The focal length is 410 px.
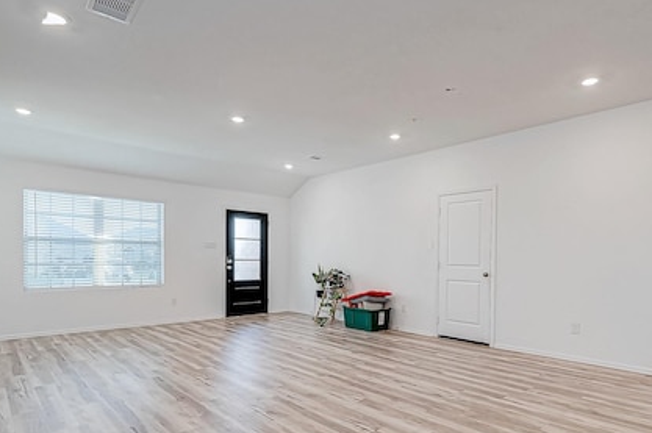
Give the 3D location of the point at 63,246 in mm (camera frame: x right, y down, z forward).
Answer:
(-3925, 491, 6614)

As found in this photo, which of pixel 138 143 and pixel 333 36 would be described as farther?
pixel 138 143

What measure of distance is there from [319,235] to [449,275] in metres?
3.17

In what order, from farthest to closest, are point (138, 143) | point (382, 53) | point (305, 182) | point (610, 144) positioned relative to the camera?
1. point (305, 182)
2. point (138, 143)
3. point (610, 144)
4. point (382, 53)

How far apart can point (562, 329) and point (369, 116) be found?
3.32 meters

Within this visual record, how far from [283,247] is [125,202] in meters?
3.11

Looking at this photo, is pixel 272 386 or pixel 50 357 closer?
pixel 272 386

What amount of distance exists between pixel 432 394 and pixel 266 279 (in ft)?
18.9

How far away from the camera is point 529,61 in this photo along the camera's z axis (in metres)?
3.32

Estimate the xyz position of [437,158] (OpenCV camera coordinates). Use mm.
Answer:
(1689, -845, 6122)

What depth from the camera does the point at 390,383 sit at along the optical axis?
3.66 meters

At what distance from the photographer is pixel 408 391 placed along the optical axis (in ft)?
11.2

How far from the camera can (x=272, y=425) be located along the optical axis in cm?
278

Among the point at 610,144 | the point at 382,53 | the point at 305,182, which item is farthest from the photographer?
the point at 305,182

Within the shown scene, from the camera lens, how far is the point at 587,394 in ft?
10.5

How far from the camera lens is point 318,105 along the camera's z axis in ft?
14.8

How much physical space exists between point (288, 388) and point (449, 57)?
311 cm

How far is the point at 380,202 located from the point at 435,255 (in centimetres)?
145

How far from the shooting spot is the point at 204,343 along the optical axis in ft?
18.4

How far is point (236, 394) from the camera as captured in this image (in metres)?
3.45

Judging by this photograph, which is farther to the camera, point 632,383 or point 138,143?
point 138,143

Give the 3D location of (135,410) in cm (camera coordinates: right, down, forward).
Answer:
(-144, 150, 317)

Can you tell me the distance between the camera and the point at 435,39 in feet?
10.1
